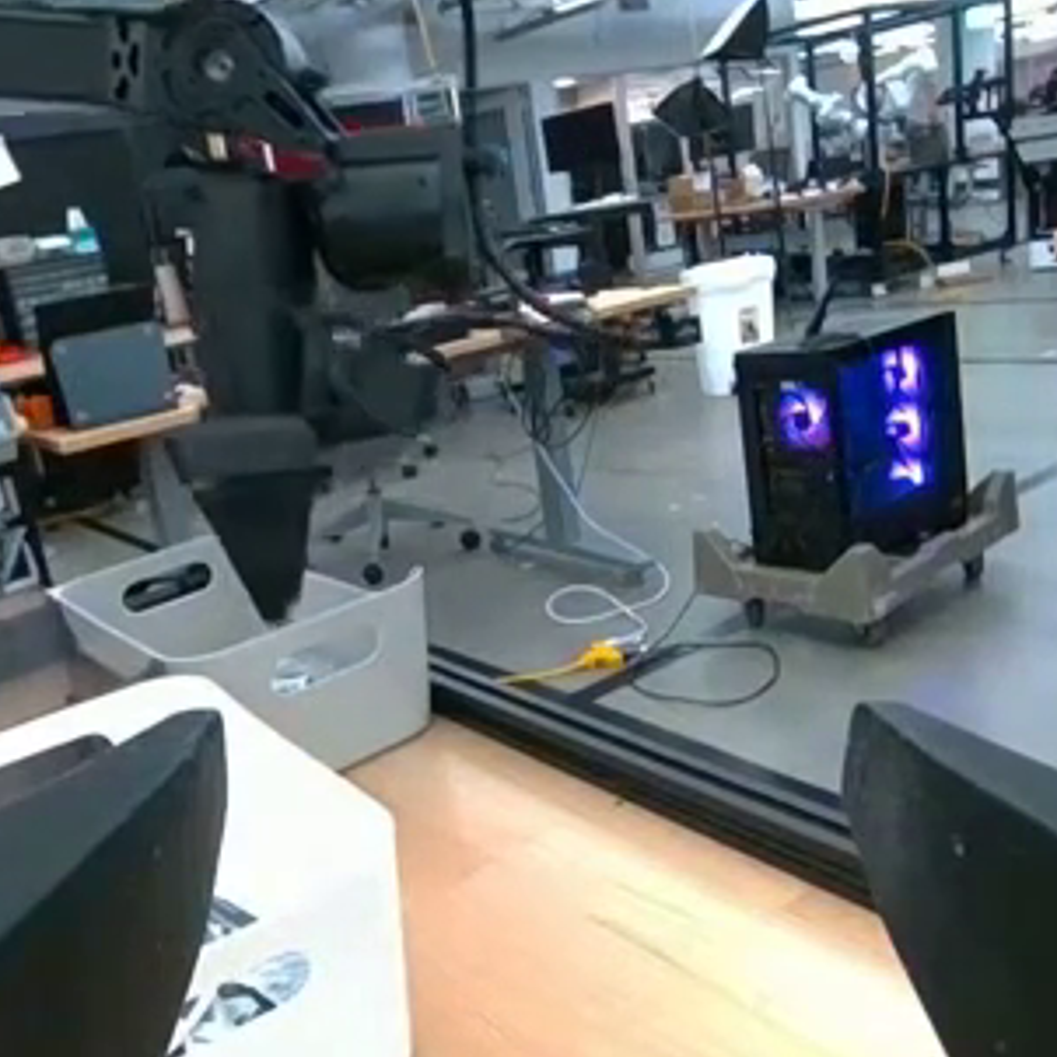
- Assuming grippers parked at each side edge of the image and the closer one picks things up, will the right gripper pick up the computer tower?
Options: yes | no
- yes
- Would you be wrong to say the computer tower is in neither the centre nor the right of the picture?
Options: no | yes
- yes
